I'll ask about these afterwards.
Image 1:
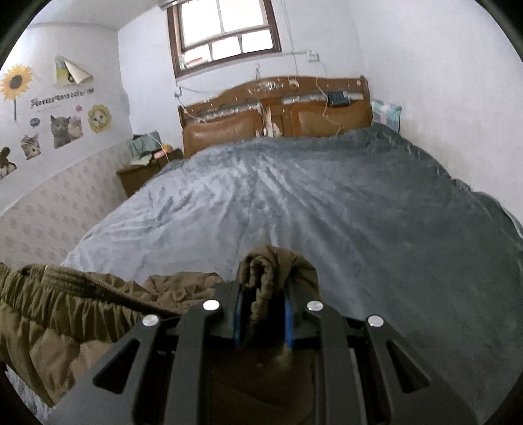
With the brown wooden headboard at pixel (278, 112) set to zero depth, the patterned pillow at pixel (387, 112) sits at -46.9 centimeters.
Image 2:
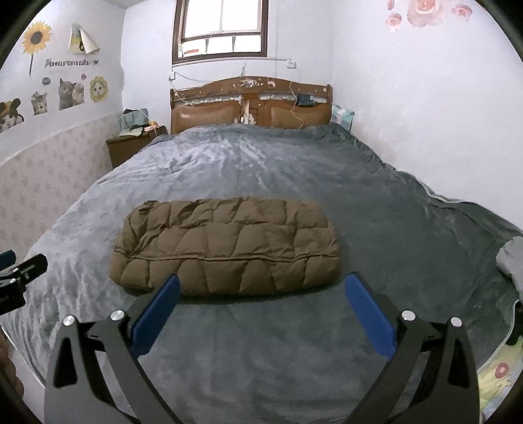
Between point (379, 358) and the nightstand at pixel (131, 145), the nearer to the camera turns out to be point (379, 358).
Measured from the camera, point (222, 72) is 175.6 centimeters away.
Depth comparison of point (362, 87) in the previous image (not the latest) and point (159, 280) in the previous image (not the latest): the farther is point (362, 87) in the previous image (not the latest).
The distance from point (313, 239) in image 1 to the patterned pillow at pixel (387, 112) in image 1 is 122.9 centimeters.
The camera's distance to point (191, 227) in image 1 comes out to 65.8 centimeters.
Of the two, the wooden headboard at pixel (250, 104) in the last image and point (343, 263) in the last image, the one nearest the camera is point (343, 263) in the last image.
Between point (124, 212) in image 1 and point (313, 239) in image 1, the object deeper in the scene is point (124, 212) in image 1.
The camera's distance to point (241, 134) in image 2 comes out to 160.1 centimeters.
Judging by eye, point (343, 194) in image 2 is 76.0 centimeters from the camera.
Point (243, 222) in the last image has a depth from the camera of 45.9 centimeters.
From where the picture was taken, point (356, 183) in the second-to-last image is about 72.6 centimeters away.
